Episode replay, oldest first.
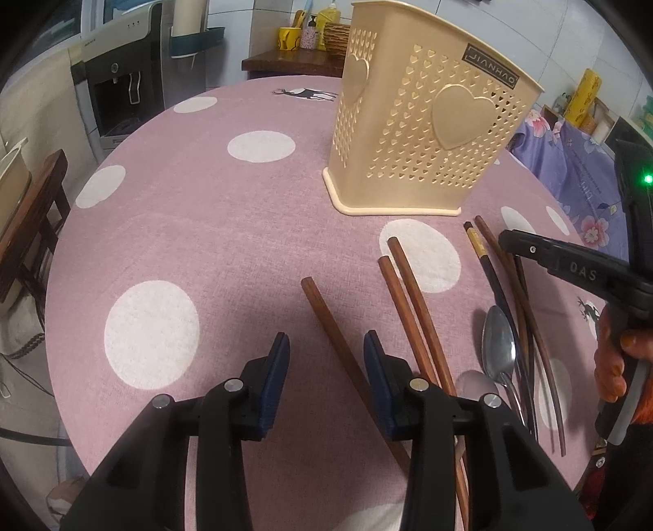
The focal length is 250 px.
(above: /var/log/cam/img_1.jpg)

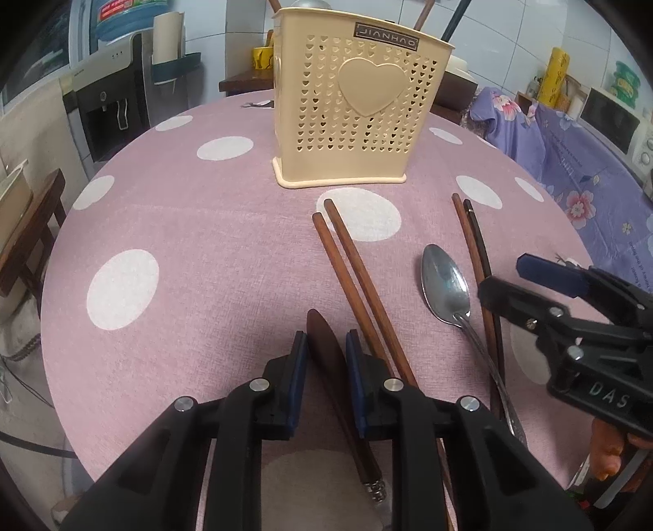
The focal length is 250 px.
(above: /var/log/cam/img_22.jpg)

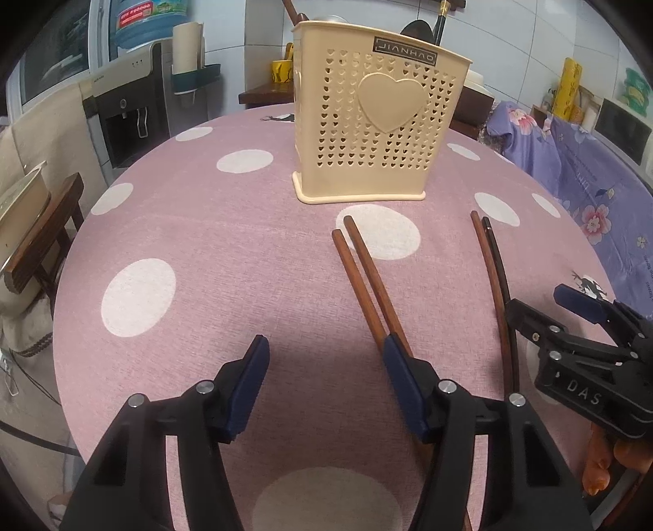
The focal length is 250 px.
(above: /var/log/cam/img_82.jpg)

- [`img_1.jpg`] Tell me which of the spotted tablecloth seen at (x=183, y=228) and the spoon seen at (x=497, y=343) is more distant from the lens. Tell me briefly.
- It would be the spotted tablecloth.
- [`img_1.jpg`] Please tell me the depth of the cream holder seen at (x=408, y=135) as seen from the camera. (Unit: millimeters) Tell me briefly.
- Close to 136 mm.
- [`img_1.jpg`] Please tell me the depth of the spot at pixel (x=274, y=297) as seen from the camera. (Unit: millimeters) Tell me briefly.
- I'd say 145 mm.
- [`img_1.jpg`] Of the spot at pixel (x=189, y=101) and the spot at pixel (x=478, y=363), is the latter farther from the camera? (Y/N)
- N
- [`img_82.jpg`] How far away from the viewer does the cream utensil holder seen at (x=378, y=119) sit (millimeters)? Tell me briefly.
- It's 163 mm away.
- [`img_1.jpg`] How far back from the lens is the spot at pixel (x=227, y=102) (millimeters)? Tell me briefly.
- I'd estimate 290 mm.
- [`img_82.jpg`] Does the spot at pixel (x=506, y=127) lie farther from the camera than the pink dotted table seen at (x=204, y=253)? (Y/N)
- Y
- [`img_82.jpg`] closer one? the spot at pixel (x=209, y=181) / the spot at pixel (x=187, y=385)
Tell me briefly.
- Looks like the spot at pixel (x=187, y=385).
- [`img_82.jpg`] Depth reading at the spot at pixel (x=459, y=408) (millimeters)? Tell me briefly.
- 62 mm from the camera.
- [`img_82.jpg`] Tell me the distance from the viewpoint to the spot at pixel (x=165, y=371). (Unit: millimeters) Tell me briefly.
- 113 mm from the camera.
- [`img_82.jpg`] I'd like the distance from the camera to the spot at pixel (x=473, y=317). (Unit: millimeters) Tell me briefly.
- Maybe 152 mm.
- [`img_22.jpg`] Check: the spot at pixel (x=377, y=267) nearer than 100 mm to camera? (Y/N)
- N
